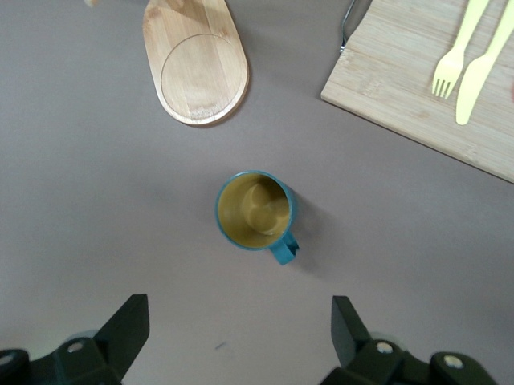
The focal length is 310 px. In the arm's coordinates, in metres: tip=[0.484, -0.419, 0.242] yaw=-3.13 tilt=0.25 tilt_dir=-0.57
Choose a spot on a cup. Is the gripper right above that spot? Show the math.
Cup: at (254, 210)
Where the gripper would land: (284, 261)
Gap right in the image ≈ -0.049 m
Gap up in the image ≈ 0.056 m
Image right, in the arm's axes = (cos(yaw), sin(yaw)) = (cos(-3.13), sin(-3.13)) = (-1.000, -0.012)
Image up, in the arm's axes = (-sin(yaw), cos(yaw)) = (0.012, -1.000)
Move = gap right × image right + gap up × image up = -0.049 × (-1.000, -0.012) + 0.056 × (0.012, -1.000) = (0.050, -0.055) m
Target = tip + move = (0.484, -0.419) + (0.050, -0.055) = (0.534, -0.474) m
Distance to move = √(0.050² + (-0.055)²) = 0.074 m
Lined up (within 0.02 m)? 0.074 ≥ 0.02, so no
